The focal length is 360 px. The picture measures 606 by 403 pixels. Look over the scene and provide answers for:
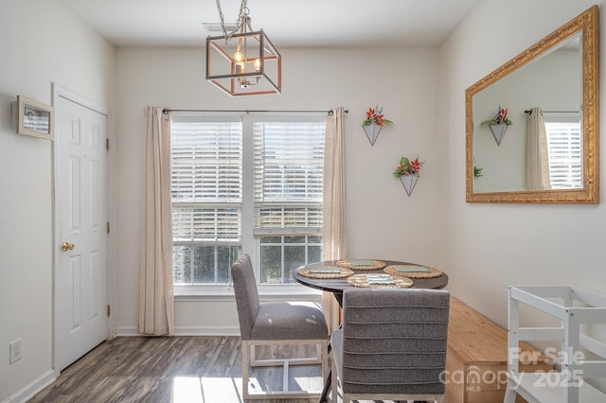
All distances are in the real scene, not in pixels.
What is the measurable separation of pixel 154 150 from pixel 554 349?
3.35m

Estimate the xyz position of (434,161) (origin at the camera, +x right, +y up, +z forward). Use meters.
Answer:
(1.29, 0.40, 3.53)

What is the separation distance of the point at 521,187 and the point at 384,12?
174 cm

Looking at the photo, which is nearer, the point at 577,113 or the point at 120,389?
the point at 577,113

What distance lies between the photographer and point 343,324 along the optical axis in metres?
1.71

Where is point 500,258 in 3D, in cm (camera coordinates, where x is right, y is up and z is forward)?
(135, -39, 245)

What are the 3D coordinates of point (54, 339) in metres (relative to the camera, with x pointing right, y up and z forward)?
(-1.81, -1.00, 2.61)

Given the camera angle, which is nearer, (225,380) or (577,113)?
(577,113)

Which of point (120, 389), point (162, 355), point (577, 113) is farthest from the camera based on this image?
point (162, 355)

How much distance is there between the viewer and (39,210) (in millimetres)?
2490

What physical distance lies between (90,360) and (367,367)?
2441 mm

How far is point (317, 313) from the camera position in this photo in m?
2.51

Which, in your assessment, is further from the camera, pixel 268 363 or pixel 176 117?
pixel 176 117

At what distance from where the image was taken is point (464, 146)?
298cm

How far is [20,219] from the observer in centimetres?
232

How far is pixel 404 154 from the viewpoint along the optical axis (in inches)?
139

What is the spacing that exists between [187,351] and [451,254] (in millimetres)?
2504

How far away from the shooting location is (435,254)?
3.53 meters

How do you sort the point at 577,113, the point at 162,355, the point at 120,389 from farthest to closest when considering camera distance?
1. the point at 162,355
2. the point at 120,389
3. the point at 577,113

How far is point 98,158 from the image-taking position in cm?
323

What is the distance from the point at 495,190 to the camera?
97.0 inches

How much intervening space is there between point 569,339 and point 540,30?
1.69 metres

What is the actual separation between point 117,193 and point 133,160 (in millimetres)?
359
